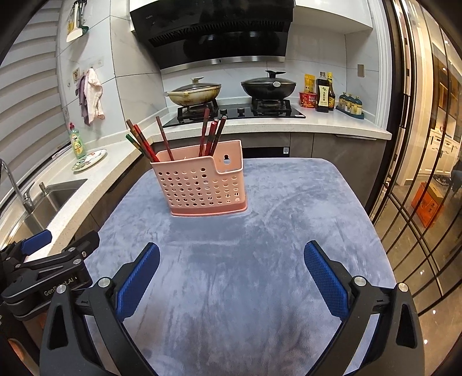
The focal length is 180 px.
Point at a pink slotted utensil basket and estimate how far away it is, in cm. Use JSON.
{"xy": [198, 186], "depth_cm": 35.9}
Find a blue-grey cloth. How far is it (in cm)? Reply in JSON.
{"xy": [231, 300], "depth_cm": 24.4}
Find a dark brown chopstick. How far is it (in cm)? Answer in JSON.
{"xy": [214, 144], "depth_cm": 30.4}
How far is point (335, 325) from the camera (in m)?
0.178
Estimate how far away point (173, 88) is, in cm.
115.6
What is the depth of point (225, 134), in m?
0.791
